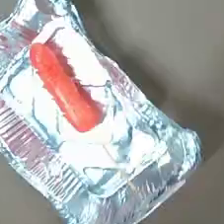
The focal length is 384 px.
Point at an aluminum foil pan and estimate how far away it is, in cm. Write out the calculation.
Pixel: (76, 156)
Edge pixels: (15, 169), (120, 68)
Size in the image = √((120 - 15)² + (169 - 68)²) = 146 px
Real size ≈ 14.3 cm
Depth = focal length · real size / size in the image = 384 · 14.3 / 146 = 37.6 cm
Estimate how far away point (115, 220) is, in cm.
39.0
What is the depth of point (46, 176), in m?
0.39
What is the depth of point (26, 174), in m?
0.38
